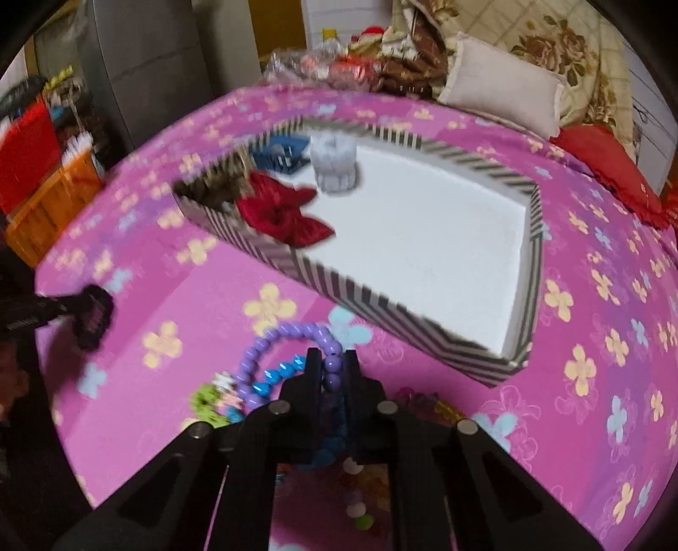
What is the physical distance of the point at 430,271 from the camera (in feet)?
0.601

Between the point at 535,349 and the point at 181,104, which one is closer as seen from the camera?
the point at 535,349

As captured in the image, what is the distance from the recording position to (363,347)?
6.12 inches

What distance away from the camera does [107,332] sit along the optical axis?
0.177m

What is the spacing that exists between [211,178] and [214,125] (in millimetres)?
400

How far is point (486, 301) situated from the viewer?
0.163 m

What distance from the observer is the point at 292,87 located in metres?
0.644

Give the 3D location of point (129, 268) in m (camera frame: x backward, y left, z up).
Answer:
(-0.223, 0.217, 0.023)

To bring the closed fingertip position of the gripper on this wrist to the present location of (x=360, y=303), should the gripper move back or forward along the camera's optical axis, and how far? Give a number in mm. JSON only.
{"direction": "forward", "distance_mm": 20}

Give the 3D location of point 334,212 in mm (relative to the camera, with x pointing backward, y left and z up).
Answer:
(-231, -7, 72)

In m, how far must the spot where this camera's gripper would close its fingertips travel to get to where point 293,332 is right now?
0.038

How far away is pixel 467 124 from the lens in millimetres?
372

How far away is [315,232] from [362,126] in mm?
193

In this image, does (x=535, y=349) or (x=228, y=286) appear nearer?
(x=535, y=349)

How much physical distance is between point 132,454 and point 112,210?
0.409 m

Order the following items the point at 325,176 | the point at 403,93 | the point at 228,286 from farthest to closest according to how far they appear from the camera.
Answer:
the point at 403,93 → the point at 325,176 → the point at 228,286

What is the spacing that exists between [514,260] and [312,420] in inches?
8.23

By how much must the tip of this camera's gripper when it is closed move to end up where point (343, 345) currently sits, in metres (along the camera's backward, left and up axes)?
(-0.029, -0.009, 0.002)

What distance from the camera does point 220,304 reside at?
0.184m

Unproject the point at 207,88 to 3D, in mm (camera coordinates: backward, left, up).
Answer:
(-995, 662, 1117)

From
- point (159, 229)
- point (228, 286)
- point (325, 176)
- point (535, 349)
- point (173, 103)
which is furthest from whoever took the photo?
point (173, 103)

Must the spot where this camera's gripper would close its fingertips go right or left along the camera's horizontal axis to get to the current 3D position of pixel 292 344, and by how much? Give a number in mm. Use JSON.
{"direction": "left", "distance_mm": 23}

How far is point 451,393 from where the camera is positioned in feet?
0.432

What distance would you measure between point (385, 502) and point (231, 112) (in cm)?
77.6

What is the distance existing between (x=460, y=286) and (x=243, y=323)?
158 mm

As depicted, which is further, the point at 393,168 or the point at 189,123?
the point at 189,123

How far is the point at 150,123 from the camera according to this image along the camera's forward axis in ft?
2.789
